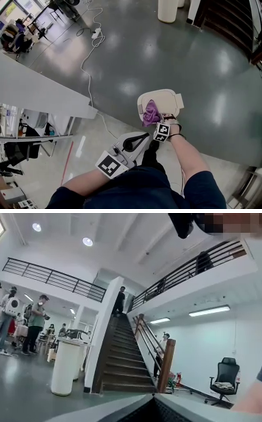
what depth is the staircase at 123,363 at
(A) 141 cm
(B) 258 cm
(B)
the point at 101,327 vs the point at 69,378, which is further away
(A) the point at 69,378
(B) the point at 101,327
(B)
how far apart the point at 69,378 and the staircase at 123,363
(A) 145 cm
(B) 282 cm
(A)
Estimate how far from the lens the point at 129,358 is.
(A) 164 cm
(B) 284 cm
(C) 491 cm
(B)
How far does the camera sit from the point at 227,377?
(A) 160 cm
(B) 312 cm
(A)
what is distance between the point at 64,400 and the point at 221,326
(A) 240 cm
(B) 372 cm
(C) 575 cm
(B)
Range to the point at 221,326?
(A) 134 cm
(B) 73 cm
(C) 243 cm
(C)
